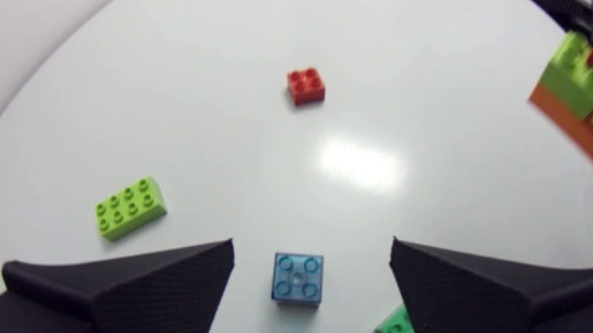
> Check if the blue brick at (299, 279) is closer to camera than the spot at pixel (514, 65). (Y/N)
Y
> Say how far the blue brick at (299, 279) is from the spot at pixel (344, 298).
Roughly 5.1 cm
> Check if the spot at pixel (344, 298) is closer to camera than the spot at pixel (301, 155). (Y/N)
Y
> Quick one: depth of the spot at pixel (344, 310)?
Roughly 20.3 cm
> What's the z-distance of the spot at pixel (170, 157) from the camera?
Roughly 27.6 cm
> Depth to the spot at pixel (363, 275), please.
Roughly 21.6 cm
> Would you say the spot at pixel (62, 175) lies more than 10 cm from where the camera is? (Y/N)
Y
